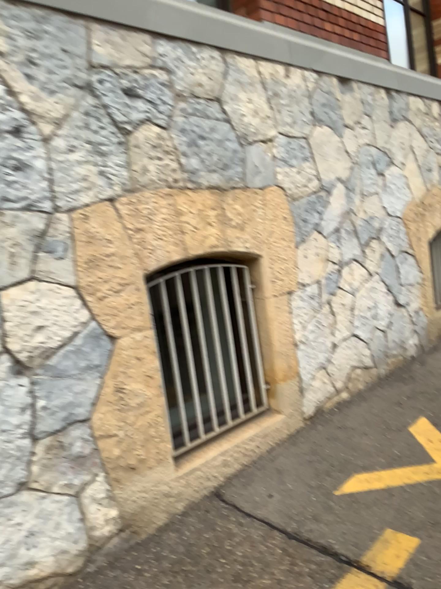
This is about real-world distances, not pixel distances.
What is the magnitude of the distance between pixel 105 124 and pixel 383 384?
274 cm

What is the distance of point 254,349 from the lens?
3008 mm

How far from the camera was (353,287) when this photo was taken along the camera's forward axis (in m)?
3.62

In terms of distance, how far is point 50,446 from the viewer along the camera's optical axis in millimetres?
1960

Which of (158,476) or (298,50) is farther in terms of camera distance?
(298,50)

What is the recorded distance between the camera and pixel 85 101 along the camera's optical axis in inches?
83.5

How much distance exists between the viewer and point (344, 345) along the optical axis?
3.52 meters

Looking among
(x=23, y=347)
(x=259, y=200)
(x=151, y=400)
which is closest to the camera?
(x=23, y=347)

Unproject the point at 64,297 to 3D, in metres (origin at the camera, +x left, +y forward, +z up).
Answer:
(0.65, 2.02, -0.04)

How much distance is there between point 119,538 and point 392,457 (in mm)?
1450

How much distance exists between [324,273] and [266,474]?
4.68 ft

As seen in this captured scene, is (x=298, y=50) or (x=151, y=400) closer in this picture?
(x=151, y=400)

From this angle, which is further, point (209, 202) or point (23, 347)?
point (209, 202)

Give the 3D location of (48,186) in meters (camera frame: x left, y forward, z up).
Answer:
(0.70, 1.99, 0.42)

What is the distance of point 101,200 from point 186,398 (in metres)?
1.12

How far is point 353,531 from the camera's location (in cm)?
205

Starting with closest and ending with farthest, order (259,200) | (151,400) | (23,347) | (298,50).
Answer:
1. (23,347)
2. (151,400)
3. (259,200)
4. (298,50)

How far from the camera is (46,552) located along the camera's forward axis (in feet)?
6.30

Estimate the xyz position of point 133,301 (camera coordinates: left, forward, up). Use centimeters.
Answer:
(41, 227, -6)

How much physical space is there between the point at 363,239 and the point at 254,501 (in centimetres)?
218

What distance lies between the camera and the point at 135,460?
224cm

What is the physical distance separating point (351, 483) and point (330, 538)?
246mm

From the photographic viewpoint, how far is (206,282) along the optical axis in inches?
107
